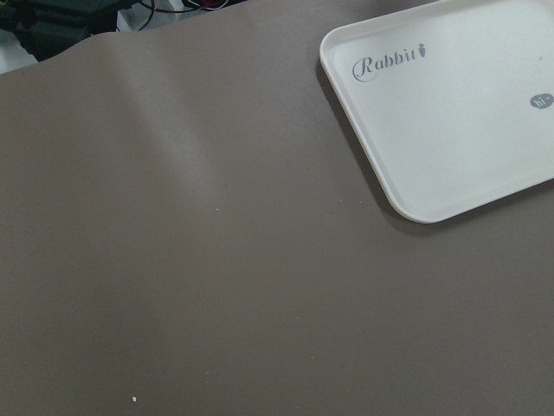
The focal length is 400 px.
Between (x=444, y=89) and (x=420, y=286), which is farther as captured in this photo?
(x=444, y=89)

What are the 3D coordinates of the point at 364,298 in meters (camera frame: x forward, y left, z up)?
(0.332, -0.072, -0.073)

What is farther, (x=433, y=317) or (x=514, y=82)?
(x=514, y=82)

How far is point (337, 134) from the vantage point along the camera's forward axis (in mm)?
382

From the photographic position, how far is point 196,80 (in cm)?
39.2

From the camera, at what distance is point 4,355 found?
0.301 m

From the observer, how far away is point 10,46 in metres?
0.519

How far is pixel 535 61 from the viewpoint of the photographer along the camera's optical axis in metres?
0.425

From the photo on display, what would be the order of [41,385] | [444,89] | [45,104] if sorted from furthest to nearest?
[444,89] → [45,104] → [41,385]

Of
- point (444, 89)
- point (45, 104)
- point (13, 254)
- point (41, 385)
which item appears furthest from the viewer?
point (444, 89)

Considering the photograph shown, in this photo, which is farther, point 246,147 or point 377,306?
point 246,147

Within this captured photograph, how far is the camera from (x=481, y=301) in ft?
1.104

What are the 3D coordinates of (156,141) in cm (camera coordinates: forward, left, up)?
(36.8, 11.1, 6.3)

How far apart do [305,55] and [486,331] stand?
1.001 feet

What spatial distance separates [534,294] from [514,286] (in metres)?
0.018

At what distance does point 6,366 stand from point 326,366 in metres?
0.241

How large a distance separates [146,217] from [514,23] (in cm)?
43.9

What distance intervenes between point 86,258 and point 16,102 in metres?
0.171

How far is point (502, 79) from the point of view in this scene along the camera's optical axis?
0.414m

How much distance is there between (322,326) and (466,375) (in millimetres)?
119

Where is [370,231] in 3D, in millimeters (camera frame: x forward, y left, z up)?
(351, -82, -19)

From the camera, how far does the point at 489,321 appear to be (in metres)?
0.331

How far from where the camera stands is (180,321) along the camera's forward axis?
317mm
